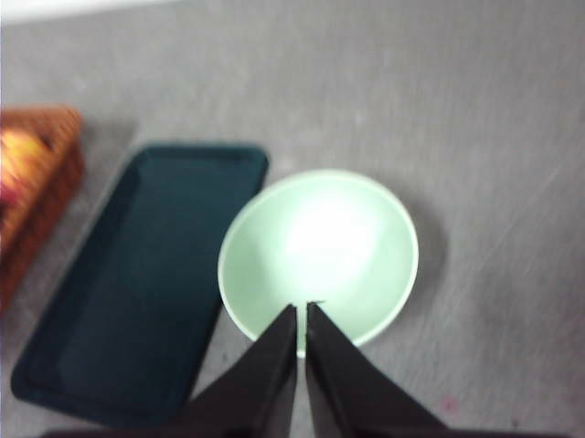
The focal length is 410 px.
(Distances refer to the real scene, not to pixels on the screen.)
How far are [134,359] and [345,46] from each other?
1.247ft

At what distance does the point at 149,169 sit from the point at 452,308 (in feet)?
1.063

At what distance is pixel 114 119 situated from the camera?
0.504 metres

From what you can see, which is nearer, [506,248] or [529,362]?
[529,362]

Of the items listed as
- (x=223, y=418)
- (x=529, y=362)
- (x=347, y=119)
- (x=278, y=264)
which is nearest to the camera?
(x=223, y=418)

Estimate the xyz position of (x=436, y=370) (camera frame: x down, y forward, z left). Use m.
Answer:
(0.100, 0.273, -0.089)

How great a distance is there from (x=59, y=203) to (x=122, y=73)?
0.725 feet

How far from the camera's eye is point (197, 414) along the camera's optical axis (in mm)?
70

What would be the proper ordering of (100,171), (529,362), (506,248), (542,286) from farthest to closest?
(100,171), (506,248), (542,286), (529,362)

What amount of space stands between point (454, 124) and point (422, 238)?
119 millimetres

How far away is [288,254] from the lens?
13.54 inches

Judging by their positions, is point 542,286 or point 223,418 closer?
point 223,418

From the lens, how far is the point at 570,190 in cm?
31.2

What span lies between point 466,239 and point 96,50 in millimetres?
576

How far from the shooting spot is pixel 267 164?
1.312 feet

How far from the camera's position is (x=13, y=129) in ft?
1.510

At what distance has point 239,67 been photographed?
49.7 cm

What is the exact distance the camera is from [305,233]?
1.128ft

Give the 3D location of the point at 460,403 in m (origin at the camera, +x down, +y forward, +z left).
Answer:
(0.116, 0.259, -0.099)

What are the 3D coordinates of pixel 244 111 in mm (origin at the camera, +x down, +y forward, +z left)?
(-116, 452, 61)

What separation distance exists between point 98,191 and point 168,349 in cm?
21.0

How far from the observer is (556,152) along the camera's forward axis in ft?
1.087

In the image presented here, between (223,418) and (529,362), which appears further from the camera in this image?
(529,362)
